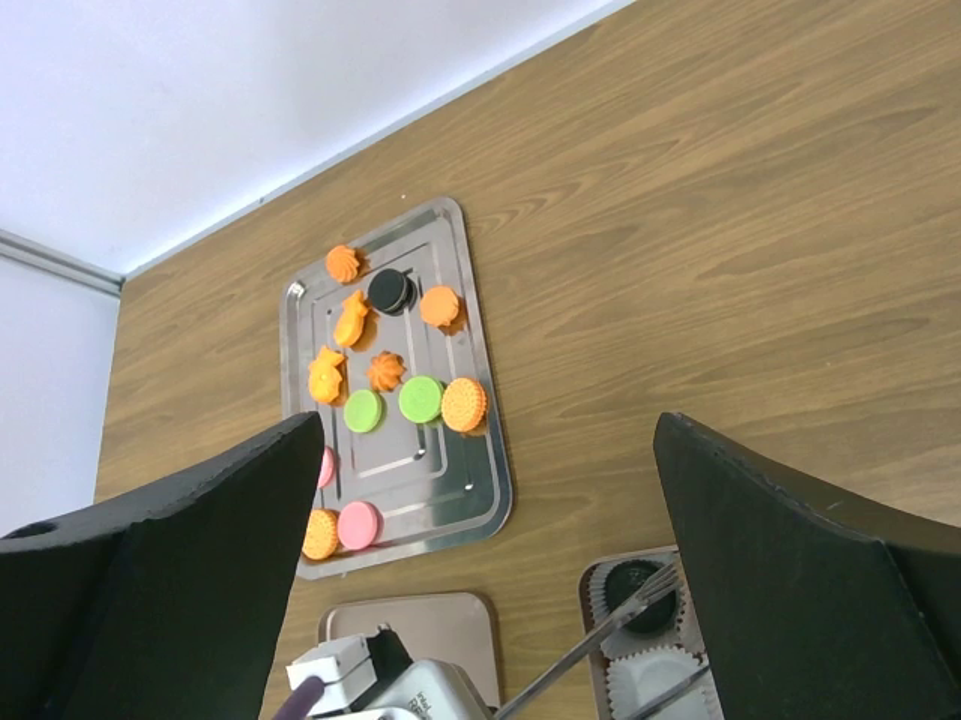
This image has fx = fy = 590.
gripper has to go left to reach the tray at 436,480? Yep.
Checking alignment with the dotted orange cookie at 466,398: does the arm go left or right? Left.
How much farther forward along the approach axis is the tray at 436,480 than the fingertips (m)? 0.17 meters.
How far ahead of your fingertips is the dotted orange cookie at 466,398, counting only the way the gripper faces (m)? 0.22 meters.
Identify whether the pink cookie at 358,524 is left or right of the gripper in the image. Left.
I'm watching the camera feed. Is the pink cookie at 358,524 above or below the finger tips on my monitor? Below.
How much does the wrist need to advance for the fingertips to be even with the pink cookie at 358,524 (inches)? 6 inches.
